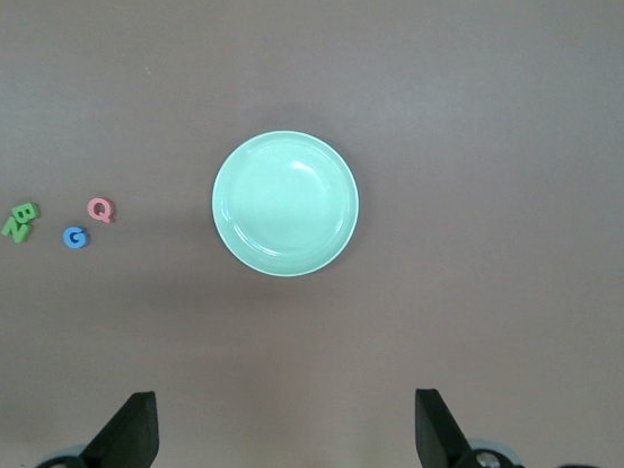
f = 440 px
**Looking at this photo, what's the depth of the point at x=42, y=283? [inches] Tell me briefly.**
In camera coordinates, the point at x=42, y=283 has a depth of 25.8 inches.

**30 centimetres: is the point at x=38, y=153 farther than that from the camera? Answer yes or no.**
yes

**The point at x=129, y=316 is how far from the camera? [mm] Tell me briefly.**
The point at x=129, y=316 appears at a camera distance of 658 millimetres.

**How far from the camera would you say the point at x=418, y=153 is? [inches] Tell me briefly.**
The point at x=418, y=153 appears at a camera distance of 23.6 inches.

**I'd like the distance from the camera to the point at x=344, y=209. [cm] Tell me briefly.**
The point at x=344, y=209 lies at roughly 60.7 centimetres from the camera.

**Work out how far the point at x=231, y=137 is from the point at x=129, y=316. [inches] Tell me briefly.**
The point at x=231, y=137 and the point at x=129, y=316 are 12.3 inches apart.

